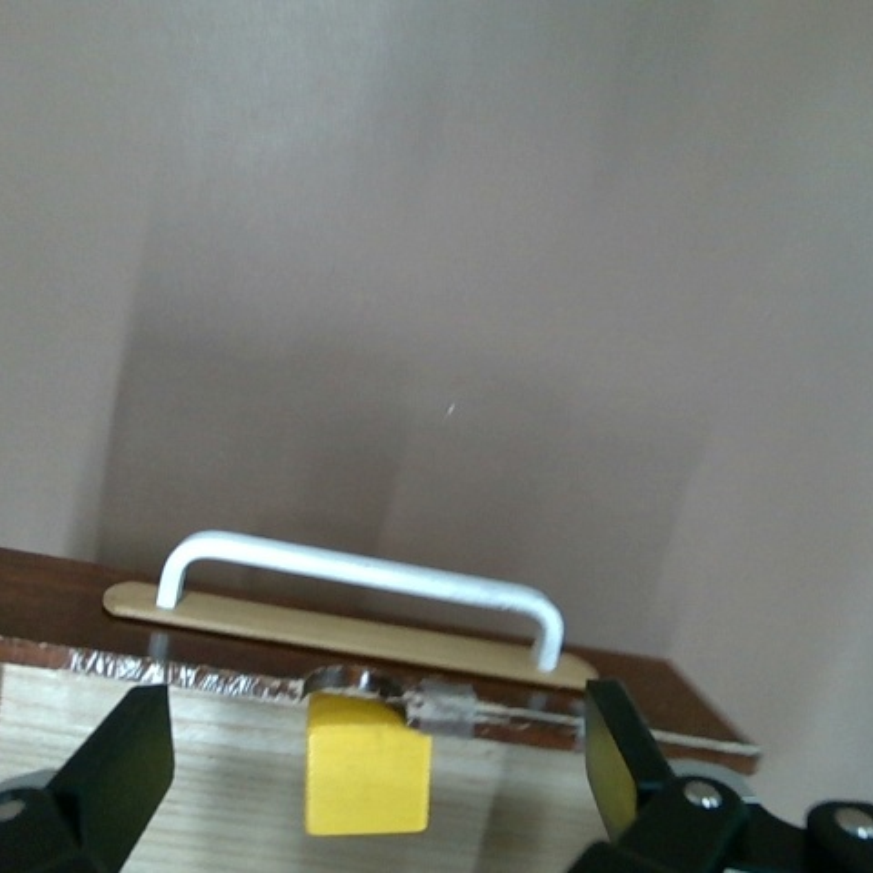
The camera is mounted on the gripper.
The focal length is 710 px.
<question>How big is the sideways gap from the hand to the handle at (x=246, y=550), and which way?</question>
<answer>5.8 cm left, roughly.</answer>
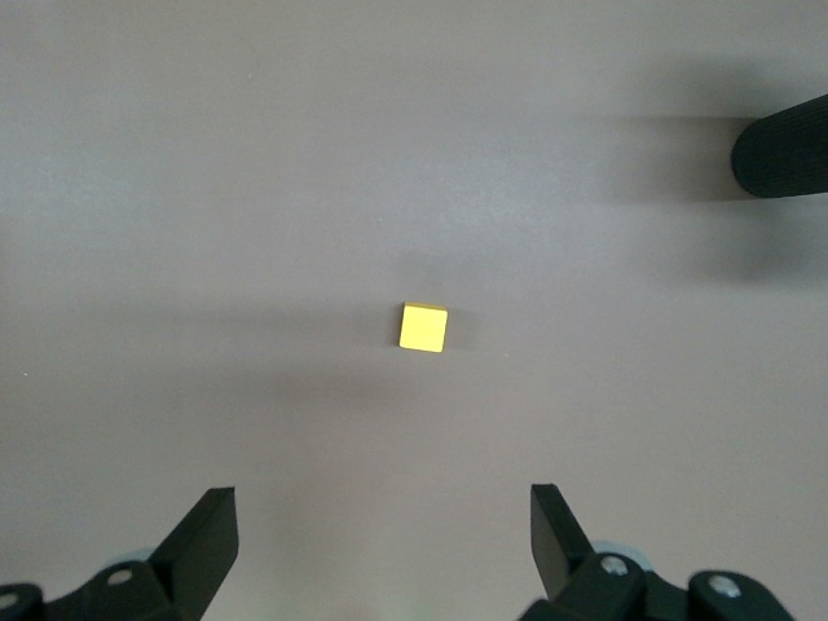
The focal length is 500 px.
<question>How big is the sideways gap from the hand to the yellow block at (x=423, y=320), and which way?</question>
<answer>2.2 cm right, roughly.</answer>
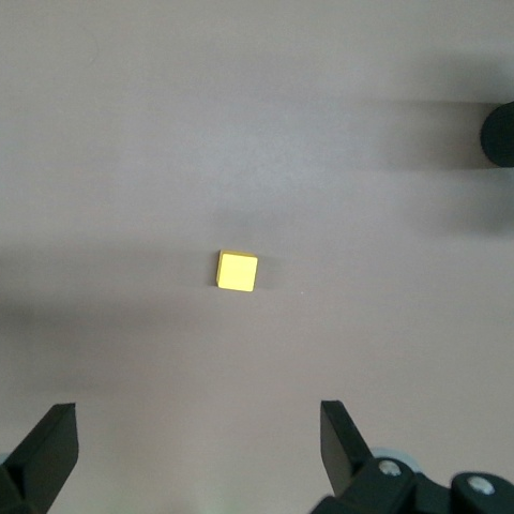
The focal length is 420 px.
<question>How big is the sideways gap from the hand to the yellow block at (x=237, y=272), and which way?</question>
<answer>3.0 cm right, roughly.</answer>
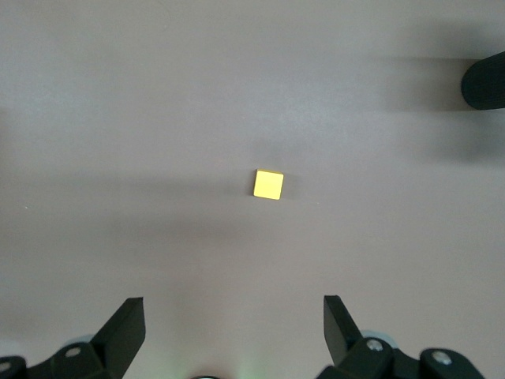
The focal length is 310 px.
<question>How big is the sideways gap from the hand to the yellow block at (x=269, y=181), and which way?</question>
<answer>4.3 cm right, roughly.</answer>
